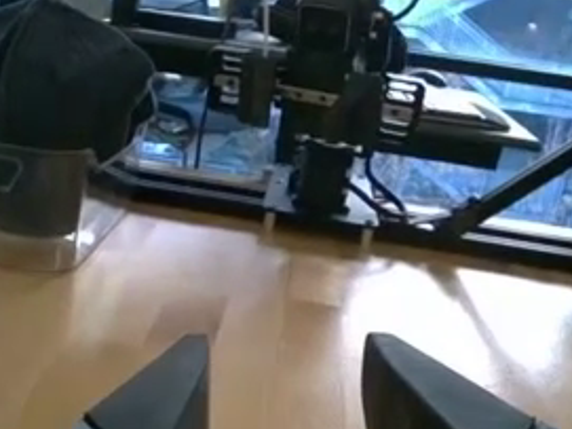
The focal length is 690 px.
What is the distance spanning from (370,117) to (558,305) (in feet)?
0.881

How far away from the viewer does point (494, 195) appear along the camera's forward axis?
75.4 cm

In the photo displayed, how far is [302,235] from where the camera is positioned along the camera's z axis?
753 mm

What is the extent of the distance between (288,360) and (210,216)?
12.08 inches

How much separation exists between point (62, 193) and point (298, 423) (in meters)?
0.275

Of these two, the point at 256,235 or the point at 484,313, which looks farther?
the point at 256,235

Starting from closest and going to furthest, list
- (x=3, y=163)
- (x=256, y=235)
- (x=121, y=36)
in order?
(x=3, y=163) < (x=121, y=36) < (x=256, y=235)

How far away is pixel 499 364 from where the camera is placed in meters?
0.531

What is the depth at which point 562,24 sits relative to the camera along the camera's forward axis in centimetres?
299.2

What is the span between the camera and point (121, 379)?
423mm

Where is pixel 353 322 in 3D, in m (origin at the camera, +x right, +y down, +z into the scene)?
(0.054, 0.088, 0.559)

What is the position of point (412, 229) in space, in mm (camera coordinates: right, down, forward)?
(138, 17, 772)

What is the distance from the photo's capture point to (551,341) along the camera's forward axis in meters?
0.591

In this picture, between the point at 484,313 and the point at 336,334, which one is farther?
the point at 484,313

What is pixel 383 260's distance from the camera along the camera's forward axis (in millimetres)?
712

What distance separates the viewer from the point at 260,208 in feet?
2.548

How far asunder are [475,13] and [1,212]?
2796 millimetres

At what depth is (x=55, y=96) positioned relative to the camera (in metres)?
0.564

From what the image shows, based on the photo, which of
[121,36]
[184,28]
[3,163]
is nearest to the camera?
[3,163]

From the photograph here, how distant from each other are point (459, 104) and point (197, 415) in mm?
1181

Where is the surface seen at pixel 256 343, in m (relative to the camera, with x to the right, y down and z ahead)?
(-0.022, 0.095, 0.500)

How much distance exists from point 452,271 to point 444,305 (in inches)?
3.87

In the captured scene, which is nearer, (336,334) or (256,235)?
(336,334)
